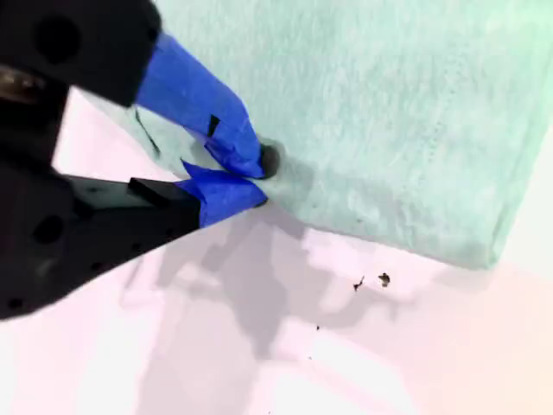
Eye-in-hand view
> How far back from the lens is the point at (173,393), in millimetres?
The distance from the camera to the point at (173,393) is 110 millimetres.
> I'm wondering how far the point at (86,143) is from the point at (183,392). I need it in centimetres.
The straight-line distance between the point at (183,392) and the point at (86,143) is 10.3 centimetres.
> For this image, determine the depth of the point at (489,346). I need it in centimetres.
The point at (489,346) is at a depth of 6.6 centimetres.
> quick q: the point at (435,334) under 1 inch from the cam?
No
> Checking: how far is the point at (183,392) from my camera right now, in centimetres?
In camera coordinates, the point at (183,392) has a depth of 10.8 centimetres.
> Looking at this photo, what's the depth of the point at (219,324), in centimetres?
Relative to the camera, the point at (219,324) sits at a depth of 10.1 centimetres.
